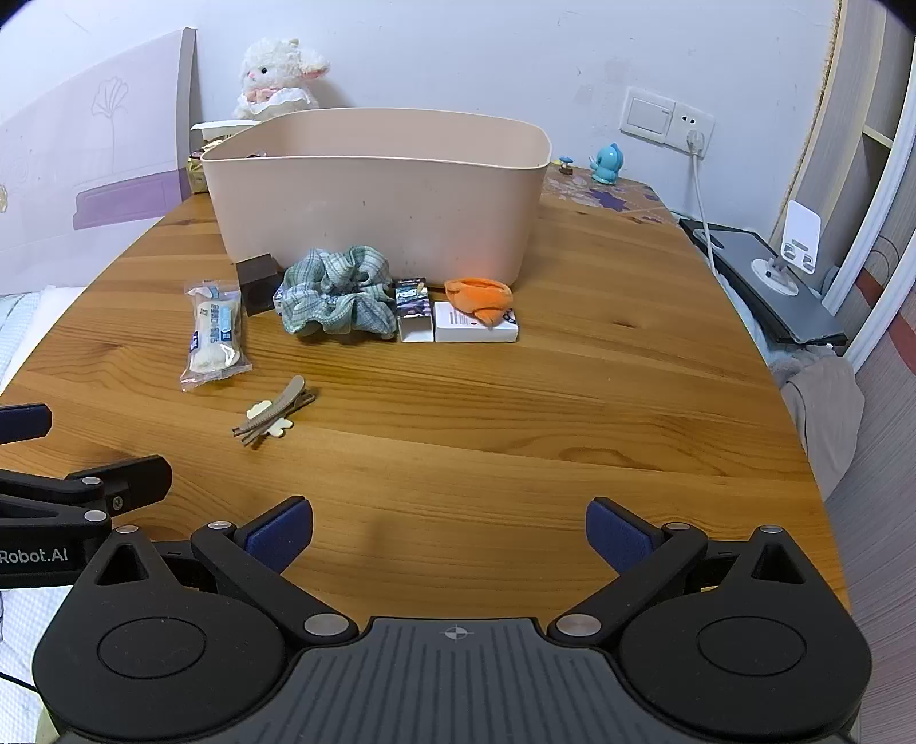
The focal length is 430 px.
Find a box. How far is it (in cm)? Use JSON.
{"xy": [411, 295], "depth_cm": 30.4}
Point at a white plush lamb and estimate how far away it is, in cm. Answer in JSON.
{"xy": [275, 68], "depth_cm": 45.8}
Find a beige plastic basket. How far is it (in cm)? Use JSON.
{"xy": [437, 189], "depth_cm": 26.6}
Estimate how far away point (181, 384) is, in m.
0.248
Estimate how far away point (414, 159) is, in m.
0.248
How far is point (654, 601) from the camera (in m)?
0.064
